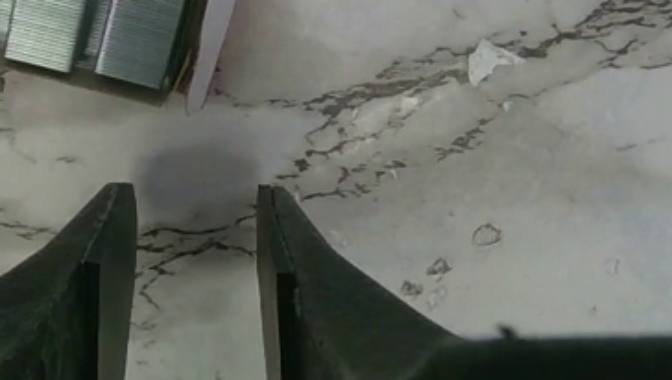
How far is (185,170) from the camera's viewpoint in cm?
15.6

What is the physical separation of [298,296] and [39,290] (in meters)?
0.030

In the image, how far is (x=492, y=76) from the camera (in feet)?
0.517

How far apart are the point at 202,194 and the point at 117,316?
4.4 centimetres

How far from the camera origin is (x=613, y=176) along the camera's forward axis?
0.171 metres

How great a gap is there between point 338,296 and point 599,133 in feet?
0.301

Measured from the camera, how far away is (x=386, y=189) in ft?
0.540

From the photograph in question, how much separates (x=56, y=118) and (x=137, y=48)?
2.4 centimetres

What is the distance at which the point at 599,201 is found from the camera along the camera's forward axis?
17.3 centimetres

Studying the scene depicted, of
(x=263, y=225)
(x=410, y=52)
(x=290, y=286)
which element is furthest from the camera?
(x=410, y=52)

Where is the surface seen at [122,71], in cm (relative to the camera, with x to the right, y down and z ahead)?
(-3.8, -2.1, 13.8)

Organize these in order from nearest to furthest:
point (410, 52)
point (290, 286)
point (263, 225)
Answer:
point (290, 286) → point (263, 225) → point (410, 52)

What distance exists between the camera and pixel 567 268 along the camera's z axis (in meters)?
0.179

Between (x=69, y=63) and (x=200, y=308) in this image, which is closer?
(x=69, y=63)

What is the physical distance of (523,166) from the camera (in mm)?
167

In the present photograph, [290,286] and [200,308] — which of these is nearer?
[290,286]

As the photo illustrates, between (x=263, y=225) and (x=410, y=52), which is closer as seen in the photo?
(x=263, y=225)

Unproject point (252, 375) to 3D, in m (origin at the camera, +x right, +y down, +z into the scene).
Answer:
(-0.019, 0.040, 0.179)

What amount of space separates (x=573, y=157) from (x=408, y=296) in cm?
4.4

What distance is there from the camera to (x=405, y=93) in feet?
0.513

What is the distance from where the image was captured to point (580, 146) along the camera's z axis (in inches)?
6.58

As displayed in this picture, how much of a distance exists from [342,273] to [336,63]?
61 millimetres

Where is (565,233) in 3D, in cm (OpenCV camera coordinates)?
(4.7, 0.8, 17.5)
